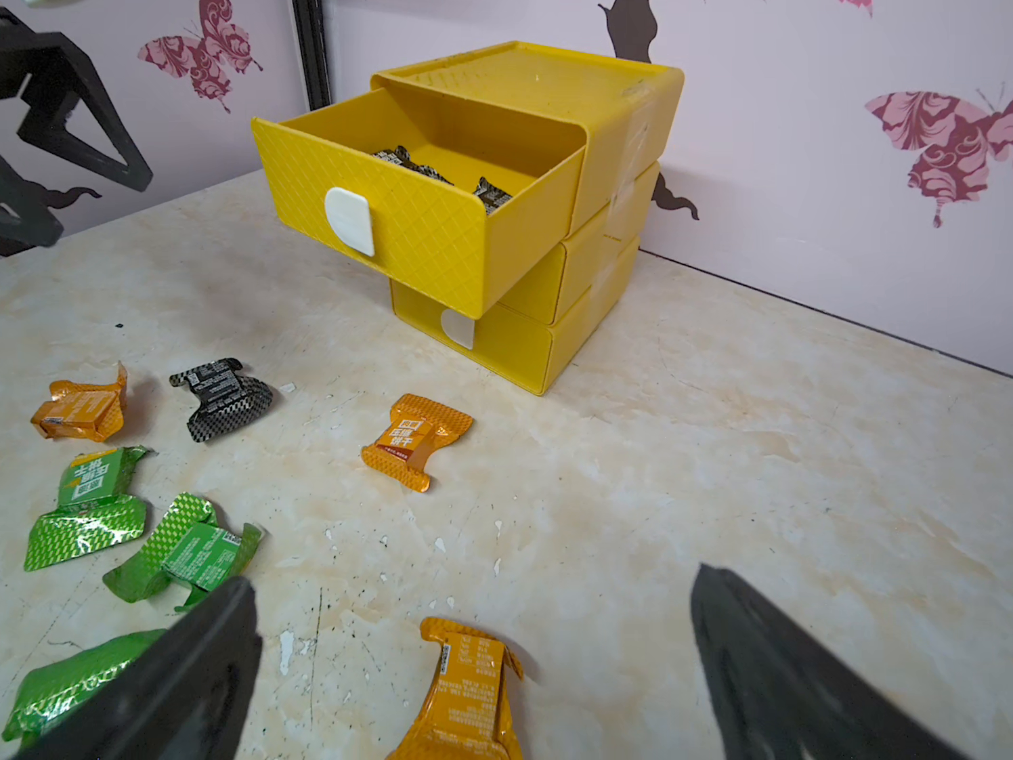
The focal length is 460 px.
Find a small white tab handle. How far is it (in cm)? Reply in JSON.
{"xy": [347, 205], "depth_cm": 26.0}
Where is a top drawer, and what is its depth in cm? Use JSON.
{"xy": [414, 225], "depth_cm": 24.7}
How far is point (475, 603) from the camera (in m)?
0.290
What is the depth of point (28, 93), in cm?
29.0
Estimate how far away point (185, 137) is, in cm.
72.6
